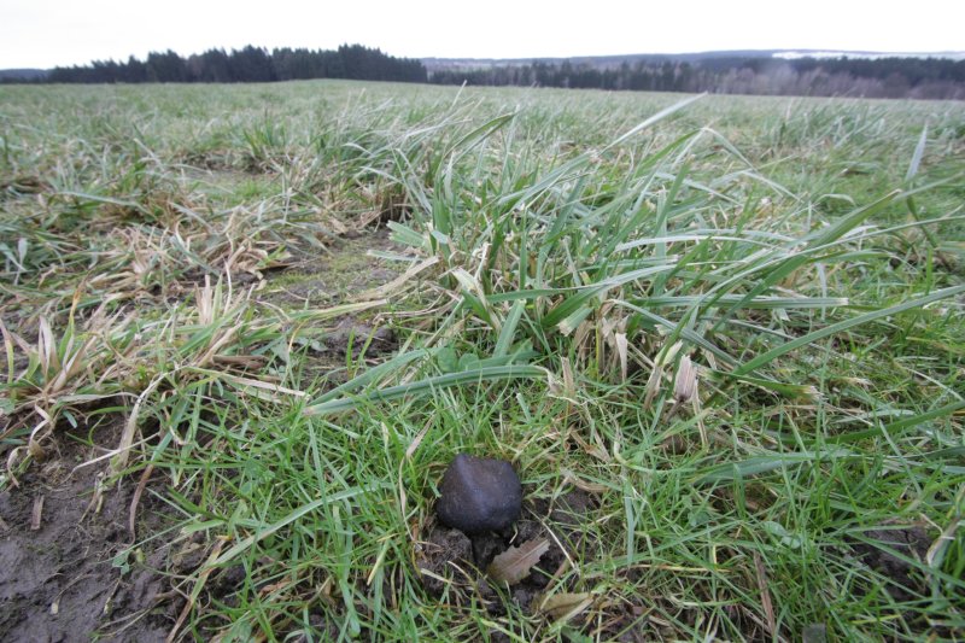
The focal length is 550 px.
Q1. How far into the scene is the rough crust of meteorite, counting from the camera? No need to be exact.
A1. 26 cm.

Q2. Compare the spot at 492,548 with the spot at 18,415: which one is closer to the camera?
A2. The spot at 492,548.

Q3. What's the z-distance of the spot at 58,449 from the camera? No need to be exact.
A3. 30 cm.

